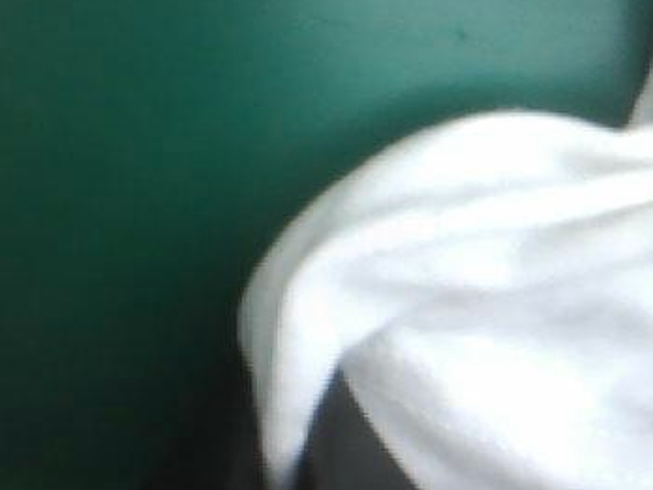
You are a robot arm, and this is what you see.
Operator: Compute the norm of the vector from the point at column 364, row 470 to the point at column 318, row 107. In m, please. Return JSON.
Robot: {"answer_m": 0.037}
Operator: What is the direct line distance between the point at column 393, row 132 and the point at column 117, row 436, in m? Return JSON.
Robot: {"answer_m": 0.050}
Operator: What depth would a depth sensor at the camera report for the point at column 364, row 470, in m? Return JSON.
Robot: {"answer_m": 0.090}
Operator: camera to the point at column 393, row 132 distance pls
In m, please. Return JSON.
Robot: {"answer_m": 0.102}
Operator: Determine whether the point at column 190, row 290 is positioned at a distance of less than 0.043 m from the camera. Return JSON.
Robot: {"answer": false}
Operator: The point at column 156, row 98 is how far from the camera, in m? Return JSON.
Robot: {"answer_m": 0.096}
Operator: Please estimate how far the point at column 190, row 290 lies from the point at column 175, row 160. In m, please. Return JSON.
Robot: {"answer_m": 0.016}
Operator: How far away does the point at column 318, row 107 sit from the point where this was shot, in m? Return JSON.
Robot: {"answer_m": 0.099}
